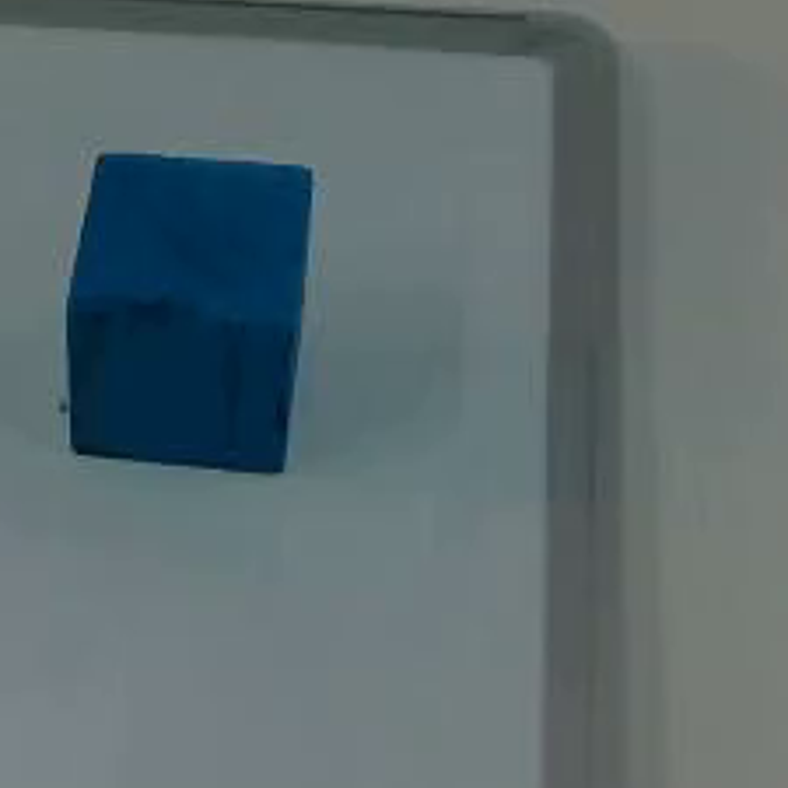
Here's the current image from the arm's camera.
1. check: width of the whole blue cube < 7.2 centimeters?
yes
